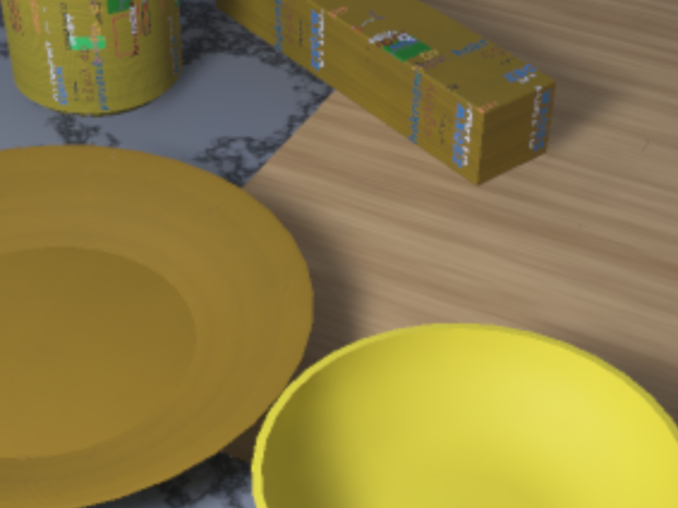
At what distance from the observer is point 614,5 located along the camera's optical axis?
0.756 metres

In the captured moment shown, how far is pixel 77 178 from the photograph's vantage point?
597mm

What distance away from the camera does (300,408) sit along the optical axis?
47.6 cm

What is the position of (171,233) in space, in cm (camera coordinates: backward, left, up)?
(-58.0, 6.9, 0.8)

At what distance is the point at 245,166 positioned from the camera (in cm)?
63.7

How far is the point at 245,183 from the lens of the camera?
62.7 centimetres

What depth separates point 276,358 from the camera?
507 millimetres

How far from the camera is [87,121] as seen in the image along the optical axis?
664mm

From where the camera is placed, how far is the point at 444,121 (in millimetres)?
626

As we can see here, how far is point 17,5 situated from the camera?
0.635 m
